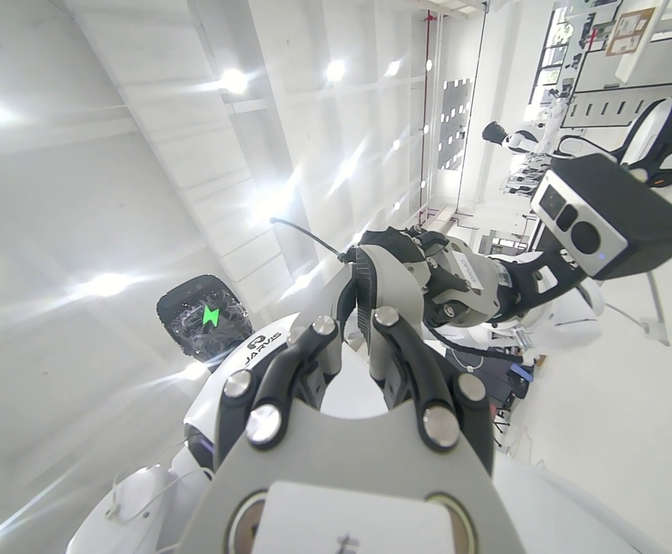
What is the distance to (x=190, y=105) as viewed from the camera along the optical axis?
3740 millimetres

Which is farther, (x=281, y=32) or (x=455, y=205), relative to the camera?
(x=455, y=205)

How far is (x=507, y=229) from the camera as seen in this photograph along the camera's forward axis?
22.363 feet

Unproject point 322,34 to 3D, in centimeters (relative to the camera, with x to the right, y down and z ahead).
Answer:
(-65.6, -439.2, 458.0)

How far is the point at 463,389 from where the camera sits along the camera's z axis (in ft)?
0.218

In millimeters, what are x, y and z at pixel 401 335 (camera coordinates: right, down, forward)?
(15, 25, 76)

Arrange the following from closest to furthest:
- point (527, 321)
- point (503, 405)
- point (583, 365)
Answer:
point (527, 321), point (583, 365), point (503, 405)

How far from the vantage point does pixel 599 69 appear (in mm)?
2178

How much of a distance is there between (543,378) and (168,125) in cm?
676.8

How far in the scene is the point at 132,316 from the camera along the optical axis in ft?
12.651

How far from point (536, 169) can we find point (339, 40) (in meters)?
5.035

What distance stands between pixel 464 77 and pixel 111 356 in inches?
388.99

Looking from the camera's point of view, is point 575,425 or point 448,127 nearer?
point 575,425

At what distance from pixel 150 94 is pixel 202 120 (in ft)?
2.185

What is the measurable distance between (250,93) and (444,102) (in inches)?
222.17

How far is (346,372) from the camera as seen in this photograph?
39.8cm

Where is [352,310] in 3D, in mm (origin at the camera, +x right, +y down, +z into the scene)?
(-2, 25, 114)

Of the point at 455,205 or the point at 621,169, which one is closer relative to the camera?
the point at 621,169

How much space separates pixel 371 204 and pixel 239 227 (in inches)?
140.23

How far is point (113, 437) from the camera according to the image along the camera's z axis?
396.7 centimetres

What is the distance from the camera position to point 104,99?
10.932ft

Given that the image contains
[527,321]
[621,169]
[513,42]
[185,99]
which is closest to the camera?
[621,169]

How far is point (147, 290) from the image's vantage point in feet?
12.886
